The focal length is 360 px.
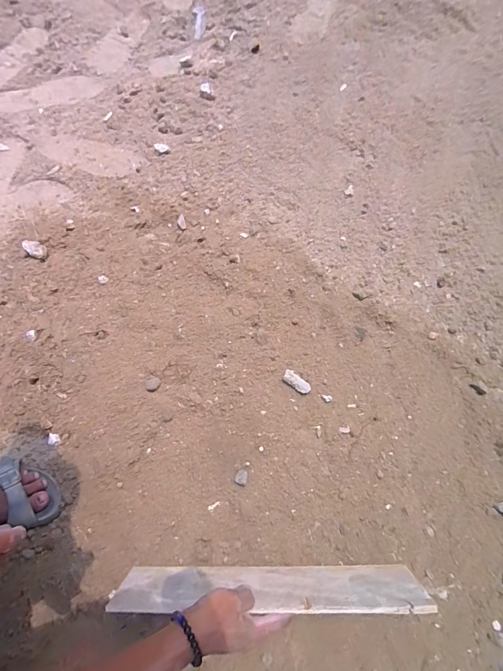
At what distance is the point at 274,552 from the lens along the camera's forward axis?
1.836ft

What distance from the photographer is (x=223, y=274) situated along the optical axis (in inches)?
30.94

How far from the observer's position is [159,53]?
1.06m

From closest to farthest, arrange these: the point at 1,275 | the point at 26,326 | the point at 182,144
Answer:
1. the point at 26,326
2. the point at 1,275
3. the point at 182,144

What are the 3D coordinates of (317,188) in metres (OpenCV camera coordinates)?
(0.150, -0.330, 0.902)

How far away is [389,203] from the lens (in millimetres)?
901

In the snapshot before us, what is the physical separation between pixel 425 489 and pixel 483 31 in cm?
126.3

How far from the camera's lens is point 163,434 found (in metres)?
0.63

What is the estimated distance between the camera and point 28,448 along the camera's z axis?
0.61 m

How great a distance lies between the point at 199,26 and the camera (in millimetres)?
1096

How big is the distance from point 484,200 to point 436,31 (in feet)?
1.88

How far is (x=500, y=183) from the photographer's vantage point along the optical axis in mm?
927

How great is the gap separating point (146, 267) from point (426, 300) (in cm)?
59.1

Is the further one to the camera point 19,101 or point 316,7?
point 316,7

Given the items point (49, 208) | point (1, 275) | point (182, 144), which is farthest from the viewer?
point (182, 144)

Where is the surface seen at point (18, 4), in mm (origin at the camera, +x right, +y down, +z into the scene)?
(-635, -877, 1065)

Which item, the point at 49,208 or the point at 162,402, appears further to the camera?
the point at 49,208

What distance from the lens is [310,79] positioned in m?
1.04

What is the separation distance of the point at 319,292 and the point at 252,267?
153mm

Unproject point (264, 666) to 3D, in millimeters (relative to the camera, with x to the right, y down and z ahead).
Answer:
(19, 494, 483)

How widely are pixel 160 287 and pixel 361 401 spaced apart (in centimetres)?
46.6

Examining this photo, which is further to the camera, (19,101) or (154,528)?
(19,101)

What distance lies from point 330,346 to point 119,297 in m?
0.44
